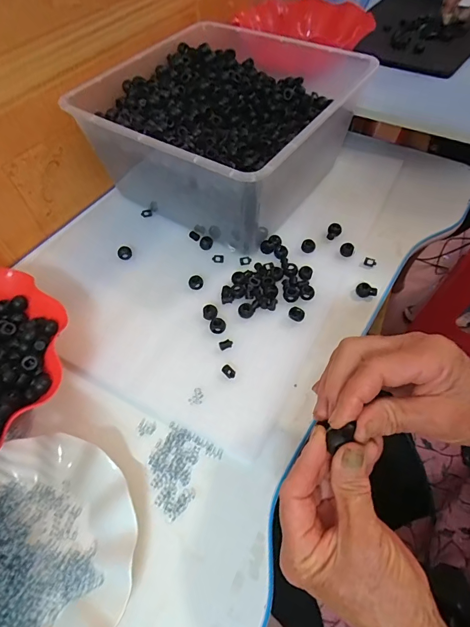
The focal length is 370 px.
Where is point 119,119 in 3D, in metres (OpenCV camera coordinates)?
(-0.145, -0.243, 0.466)

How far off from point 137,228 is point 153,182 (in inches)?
2.92

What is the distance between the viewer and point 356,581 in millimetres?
214

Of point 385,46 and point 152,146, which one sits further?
point 385,46

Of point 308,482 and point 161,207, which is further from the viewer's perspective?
point 161,207

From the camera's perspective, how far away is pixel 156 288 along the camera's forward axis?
46.4 centimetres

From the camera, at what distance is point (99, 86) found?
478mm

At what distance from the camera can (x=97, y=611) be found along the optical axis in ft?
0.905

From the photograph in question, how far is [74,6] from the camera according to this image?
0.434 metres

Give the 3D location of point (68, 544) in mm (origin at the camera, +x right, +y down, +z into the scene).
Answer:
(-140, 194, 312)

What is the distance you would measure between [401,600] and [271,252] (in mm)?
365

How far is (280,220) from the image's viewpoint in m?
0.495

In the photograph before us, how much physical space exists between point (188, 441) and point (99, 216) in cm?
36.5

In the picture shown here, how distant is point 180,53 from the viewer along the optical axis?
0.554 meters

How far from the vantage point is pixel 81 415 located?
38.1 cm

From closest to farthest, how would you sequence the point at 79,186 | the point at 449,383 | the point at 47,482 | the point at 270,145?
the point at 449,383 → the point at 47,482 → the point at 270,145 → the point at 79,186

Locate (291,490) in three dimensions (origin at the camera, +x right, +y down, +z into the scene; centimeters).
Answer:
(3.6, 11.3, 23.8)

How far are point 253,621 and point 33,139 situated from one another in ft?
1.798

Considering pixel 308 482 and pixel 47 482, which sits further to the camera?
pixel 47 482

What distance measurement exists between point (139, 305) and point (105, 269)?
0.250 ft

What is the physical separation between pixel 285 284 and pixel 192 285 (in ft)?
0.371

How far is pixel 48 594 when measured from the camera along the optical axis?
29.2cm

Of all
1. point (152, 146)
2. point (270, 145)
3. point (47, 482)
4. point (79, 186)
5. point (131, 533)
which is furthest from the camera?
point (79, 186)
